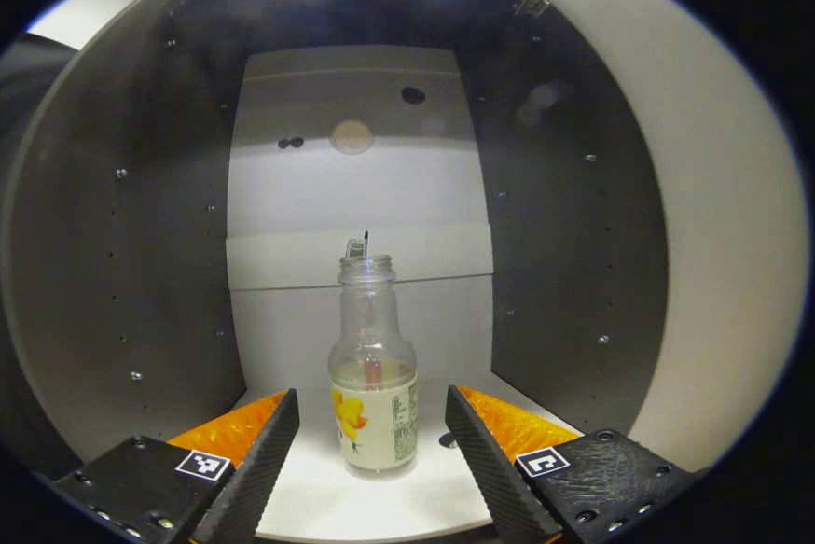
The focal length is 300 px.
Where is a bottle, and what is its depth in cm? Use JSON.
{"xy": [374, 362], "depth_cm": 18.5}
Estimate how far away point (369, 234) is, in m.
0.395
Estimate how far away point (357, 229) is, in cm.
39.4
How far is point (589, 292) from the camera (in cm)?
23.3
